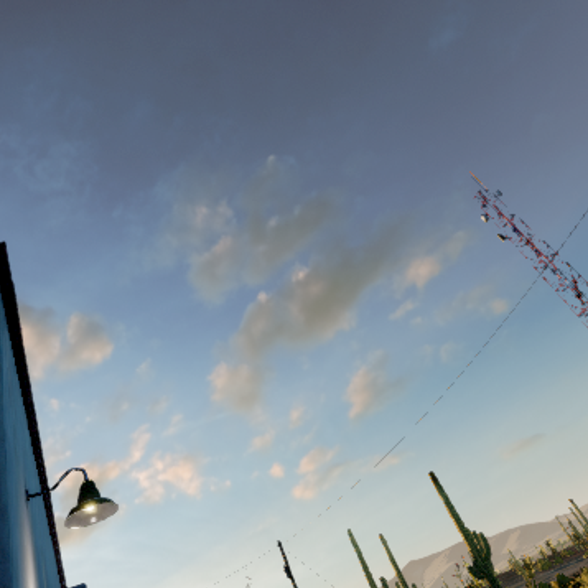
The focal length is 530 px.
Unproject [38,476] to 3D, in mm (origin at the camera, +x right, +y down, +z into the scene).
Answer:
(-3466, 2376, 7271)

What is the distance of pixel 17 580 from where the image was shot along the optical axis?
336 centimetres

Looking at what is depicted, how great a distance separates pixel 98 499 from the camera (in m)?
4.71

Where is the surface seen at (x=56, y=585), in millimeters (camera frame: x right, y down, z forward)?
(-4053, 4769, 9452)

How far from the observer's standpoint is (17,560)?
347 cm

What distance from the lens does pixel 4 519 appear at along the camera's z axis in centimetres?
316

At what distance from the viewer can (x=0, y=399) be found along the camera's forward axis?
3.54 m

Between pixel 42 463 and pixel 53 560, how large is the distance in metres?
3.00

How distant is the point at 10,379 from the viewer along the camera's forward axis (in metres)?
4.39

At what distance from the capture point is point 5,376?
3959 mm

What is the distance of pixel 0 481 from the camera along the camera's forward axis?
10.7 ft

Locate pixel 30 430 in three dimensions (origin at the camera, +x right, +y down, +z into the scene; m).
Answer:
(-3.12, 1.54, 6.25)

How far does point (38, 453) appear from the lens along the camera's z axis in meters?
6.77
